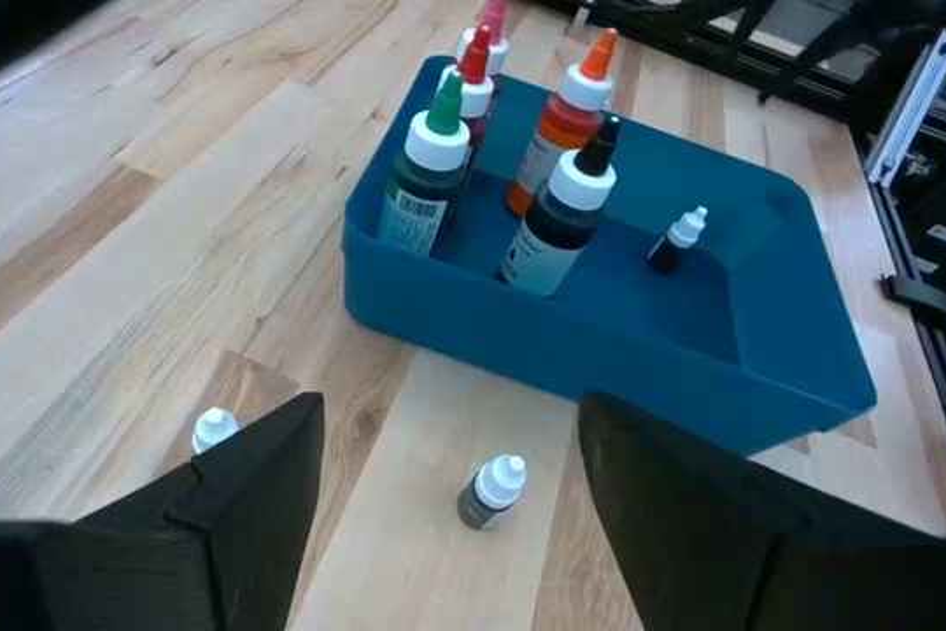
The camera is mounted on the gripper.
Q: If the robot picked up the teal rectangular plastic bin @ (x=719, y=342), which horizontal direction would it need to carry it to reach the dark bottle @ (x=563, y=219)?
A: left
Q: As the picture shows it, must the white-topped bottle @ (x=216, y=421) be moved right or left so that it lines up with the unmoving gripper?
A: right
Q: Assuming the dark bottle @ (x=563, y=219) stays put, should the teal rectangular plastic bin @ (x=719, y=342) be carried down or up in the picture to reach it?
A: up
